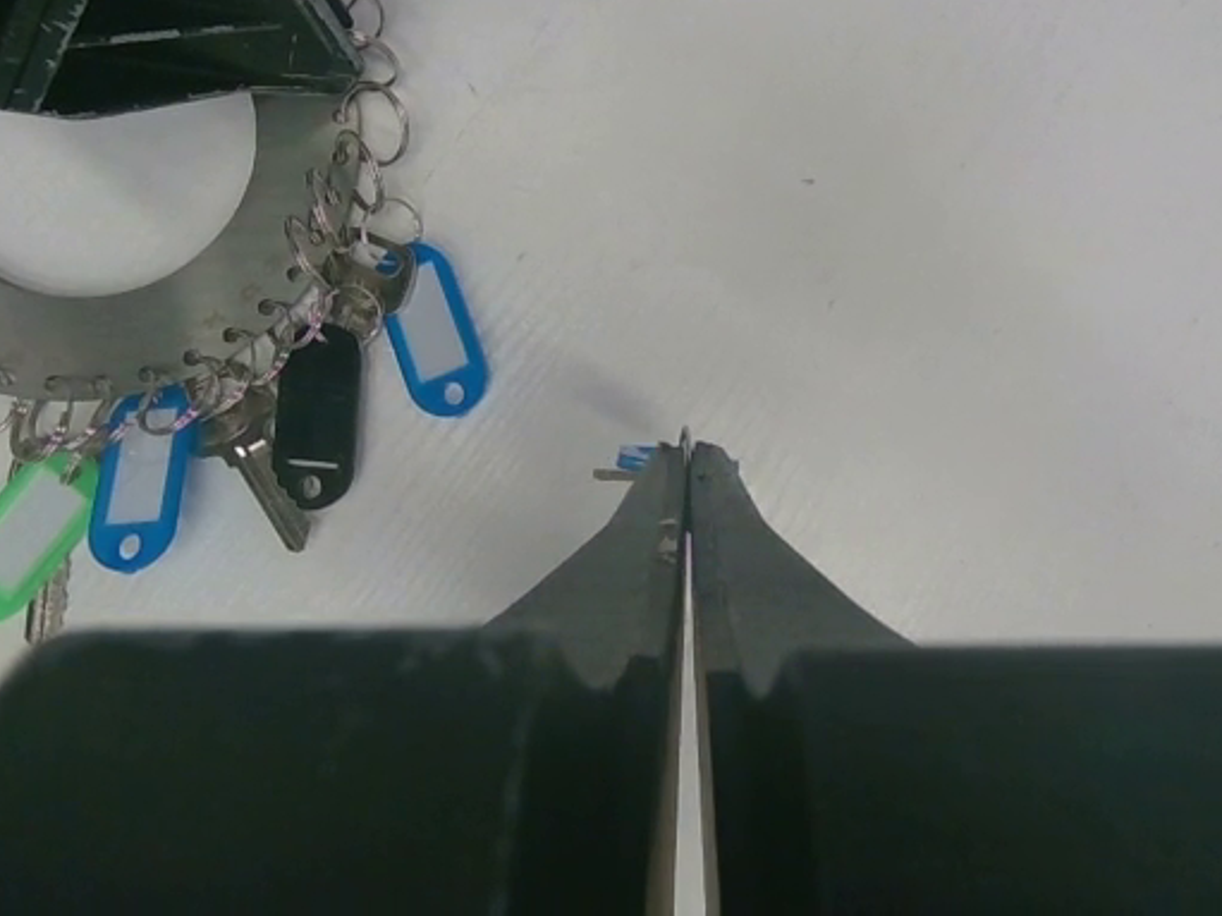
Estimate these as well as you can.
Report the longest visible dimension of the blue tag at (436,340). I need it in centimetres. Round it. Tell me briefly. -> The overall length of the blue tag at (436,340) works out to 4 cm.
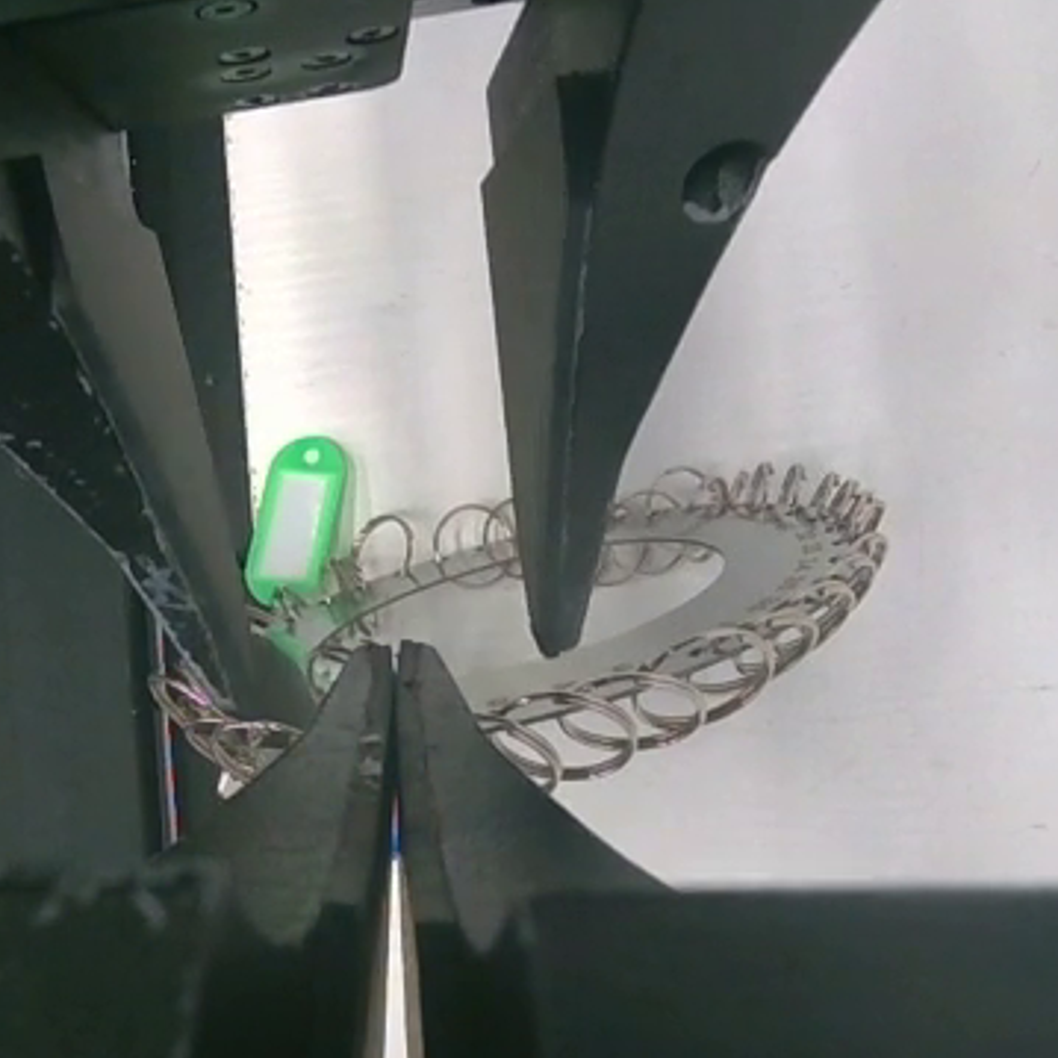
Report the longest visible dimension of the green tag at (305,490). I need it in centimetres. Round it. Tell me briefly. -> The overall length of the green tag at (305,490) works out to 4 cm.
